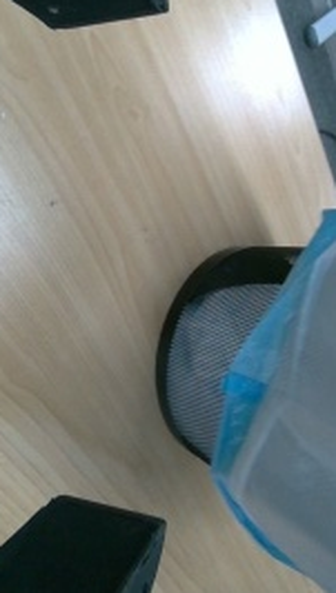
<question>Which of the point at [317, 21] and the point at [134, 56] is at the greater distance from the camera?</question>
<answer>point at [317, 21]</answer>
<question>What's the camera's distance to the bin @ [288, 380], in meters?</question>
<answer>0.277</answer>
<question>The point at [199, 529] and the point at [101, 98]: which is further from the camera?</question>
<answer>point at [199, 529]</answer>
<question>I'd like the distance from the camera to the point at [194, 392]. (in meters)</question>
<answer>0.362</answer>
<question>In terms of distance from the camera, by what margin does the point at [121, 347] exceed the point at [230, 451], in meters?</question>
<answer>0.071</answer>
